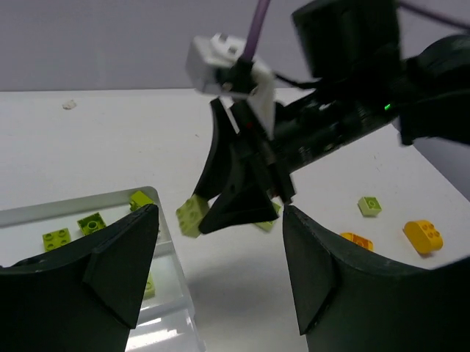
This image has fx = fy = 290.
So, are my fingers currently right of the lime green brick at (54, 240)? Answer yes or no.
yes

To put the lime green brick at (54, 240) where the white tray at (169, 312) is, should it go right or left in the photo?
right

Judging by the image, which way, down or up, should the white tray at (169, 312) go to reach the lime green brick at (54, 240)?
up

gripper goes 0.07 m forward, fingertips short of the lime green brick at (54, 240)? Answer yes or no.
yes

